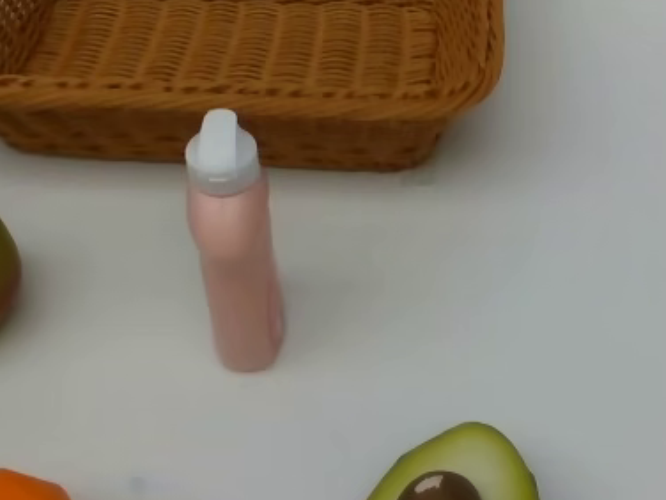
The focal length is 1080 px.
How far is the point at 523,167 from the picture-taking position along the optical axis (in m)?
0.56

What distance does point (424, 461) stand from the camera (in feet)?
1.33

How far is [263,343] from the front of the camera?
18.33 inches

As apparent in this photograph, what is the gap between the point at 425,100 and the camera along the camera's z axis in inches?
19.67

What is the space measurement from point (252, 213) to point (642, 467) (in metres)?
0.19

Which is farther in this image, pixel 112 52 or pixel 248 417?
pixel 112 52

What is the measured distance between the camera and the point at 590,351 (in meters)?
0.48

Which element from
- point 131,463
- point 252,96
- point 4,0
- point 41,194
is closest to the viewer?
point 131,463

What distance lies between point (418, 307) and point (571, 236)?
0.286 ft

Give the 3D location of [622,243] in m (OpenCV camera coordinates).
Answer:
(0.139, -0.003, 0.521)

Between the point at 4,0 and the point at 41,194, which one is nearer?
the point at 41,194

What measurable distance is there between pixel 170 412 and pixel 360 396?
82 mm

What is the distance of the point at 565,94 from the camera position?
599mm

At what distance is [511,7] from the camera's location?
656mm

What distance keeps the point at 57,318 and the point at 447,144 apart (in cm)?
22.0

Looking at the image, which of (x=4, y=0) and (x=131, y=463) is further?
(x=4, y=0)

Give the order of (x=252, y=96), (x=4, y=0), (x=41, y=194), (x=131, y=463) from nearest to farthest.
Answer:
(x=131, y=463)
(x=252, y=96)
(x=41, y=194)
(x=4, y=0)

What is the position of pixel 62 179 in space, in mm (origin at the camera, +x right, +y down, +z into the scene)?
(-141, -36, 565)

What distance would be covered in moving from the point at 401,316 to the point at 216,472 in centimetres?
11.3

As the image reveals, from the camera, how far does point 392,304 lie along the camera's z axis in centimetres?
50.0

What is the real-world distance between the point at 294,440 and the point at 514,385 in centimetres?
9.8

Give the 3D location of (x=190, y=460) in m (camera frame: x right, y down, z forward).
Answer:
(-0.059, 0.087, 0.445)

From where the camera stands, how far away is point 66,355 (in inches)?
19.12
